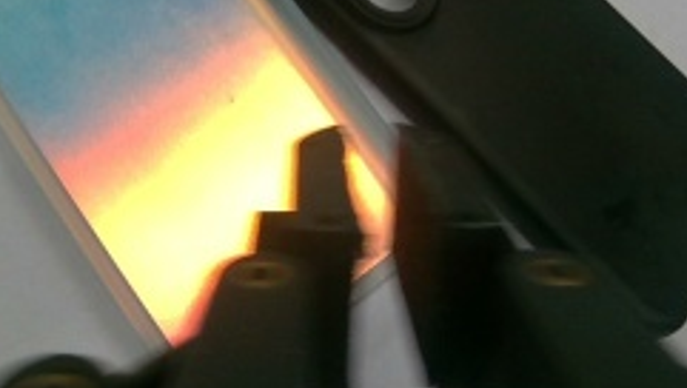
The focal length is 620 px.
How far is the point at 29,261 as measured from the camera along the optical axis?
12.3 centimetres

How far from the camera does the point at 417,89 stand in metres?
0.157

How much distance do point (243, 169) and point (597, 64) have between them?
109 mm

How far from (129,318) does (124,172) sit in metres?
0.030

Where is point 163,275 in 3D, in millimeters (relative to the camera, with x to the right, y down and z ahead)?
(-35, 16, 120)

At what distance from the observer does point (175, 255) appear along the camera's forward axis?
0.119 metres

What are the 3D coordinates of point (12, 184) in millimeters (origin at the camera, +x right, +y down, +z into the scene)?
(-70, -2, 127)

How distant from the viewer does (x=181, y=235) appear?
0.121 meters

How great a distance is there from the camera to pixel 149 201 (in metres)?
0.123

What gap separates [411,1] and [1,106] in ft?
0.342

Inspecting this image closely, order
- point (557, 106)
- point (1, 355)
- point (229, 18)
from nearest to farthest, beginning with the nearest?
point (1, 355) < point (229, 18) < point (557, 106)

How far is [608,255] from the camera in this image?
15.9 cm

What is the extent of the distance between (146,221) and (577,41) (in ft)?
0.424

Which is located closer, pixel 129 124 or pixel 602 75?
pixel 129 124

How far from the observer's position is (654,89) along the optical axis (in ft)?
0.598

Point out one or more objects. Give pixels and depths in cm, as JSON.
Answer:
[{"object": "black phone case", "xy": [514, 72], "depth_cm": 16.8}, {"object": "iridescent phone case", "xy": [115, 72], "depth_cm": 12.9}]

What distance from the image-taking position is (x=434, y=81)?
15.8 centimetres
